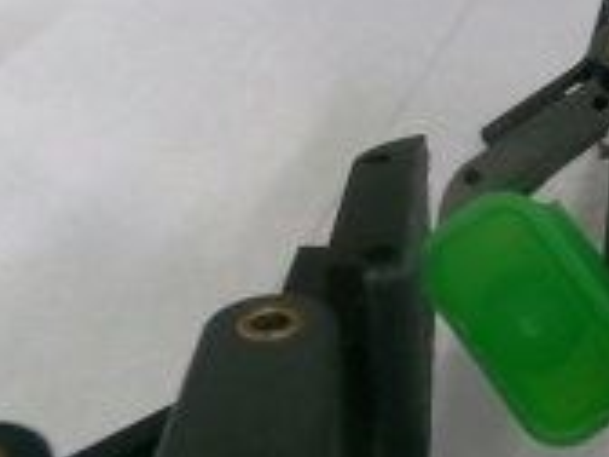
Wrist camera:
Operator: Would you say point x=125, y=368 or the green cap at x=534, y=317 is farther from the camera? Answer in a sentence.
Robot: Measured from the camera, the farther of point x=125, y=368 and the green cap at x=534, y=317 is point x=125, y=368.
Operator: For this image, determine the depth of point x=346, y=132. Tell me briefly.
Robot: Point x=346, y=132 appears at a camera distance of 23.6 centimetres.
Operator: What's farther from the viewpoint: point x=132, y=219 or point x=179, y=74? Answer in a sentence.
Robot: Measured from the camera, the farther of point x=132, y=219 and point x=179, y=74 is point x=179, y=74.
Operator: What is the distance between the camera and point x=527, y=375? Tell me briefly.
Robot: Point x=527, y=375 lies at roughly 9.0 centimetres from the camera.
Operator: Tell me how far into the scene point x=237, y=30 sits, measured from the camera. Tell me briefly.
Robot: Looking through the camera, point x=237, y=30 is about 25.2 centimetres away.
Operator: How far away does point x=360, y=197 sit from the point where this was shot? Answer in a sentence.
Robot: In this image, the depth of point x=360, y=197 is roughly 9.9 centimetres.
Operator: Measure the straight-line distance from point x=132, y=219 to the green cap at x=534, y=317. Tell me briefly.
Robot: Point x=132, y=219 and the green cap at x=534, y=317 are 13.3 centimetres apart.
